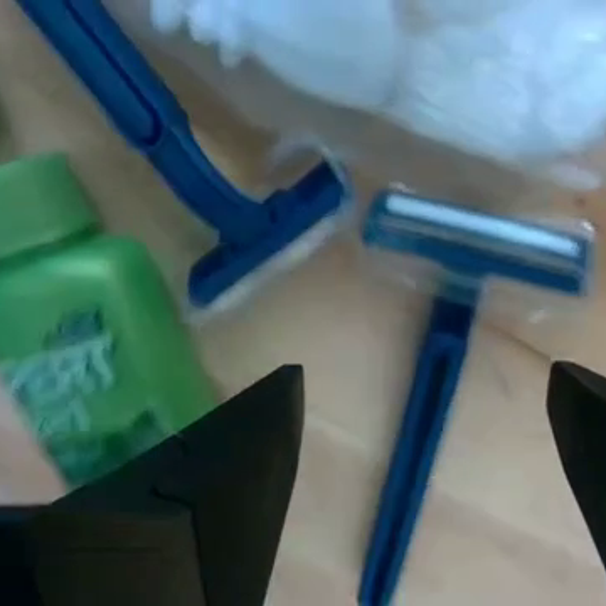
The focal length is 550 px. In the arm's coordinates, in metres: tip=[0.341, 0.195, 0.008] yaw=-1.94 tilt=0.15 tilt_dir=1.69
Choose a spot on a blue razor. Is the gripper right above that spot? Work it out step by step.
Blue razor: pixel (438, 337)
Spot straight below the gripper: (442, 360)
Offset right in the picture ~ -0.001 m
Offset up in the picture ~ 0.006 m
Picture right, in the arm's axes = (cos(yaw), sin(yaw)) = (cos(-1.94), sin(-1.94)) = (-0.361, -0.933)
Picture up, in the arm's axes = (-sin(yaw), cos(yaw)) = (0.933, -0.361)
Move = offset right * picture right + offset up * picture up = -0.001 * (-0.361, -0.933) + 0.006 * (0.933, -0.361) = (0.006, -0.001) m
New position = tip + move = (0.341, 0.195) + (0.006, -0.001) = (0.347, 0.194) m
Length of the move = sqrt(0.006**2 + (-0.001)**2) = 0.006 m
Lined up (within 0.02 m)? 0.006 < 0.02, so yes
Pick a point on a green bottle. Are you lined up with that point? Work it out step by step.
Green bottle: pixel (86, 364)
Spot straight below the gripper: (442, 360)
Offset right in the picture ~ -0.064 m
Offset up in the picture ~ 0.011 m
Picture right, in the arm's axes = (cos(yaw), sin(yaw)) = (cos(-1.94), sin(-1.94)) = (-0.361, -0.933)
Picture up, in the arm's axes = (-sin(yaw), cos(yaw)) = (0.933, -0.361)
Move = offset right * picture right + offset up * picture up = -0.064 * (-0.361, -0.933) + 0.011 * (0.933, -0.361) = (0.033, 0.056) m
New position = tip + move = (0.341, 0.195) + (0.033, 0.056) = (0.374, 0.251) m
Length of the move = sqrt(0.033**2 + 0.056**2) = 0.065 m
Lined up (within 0.02 m)? 0.065 >= 0.02, so no
